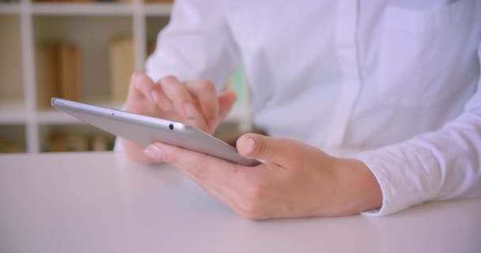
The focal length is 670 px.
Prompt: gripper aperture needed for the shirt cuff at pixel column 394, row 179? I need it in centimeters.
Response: 7.9 centimetres

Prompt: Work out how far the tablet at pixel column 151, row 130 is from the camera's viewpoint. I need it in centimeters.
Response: 56.4 centimetres

